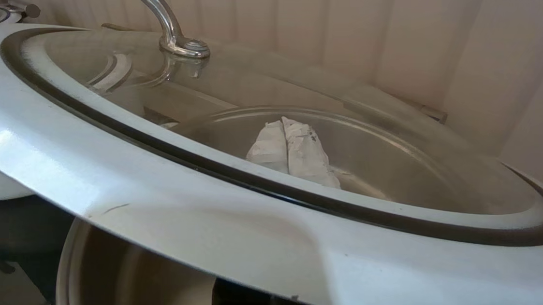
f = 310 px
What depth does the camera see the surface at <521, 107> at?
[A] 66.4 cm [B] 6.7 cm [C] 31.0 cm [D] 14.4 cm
C
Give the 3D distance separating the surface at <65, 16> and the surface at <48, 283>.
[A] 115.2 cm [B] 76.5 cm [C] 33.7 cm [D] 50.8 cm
B
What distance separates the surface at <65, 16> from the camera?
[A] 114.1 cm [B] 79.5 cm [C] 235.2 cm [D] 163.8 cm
B
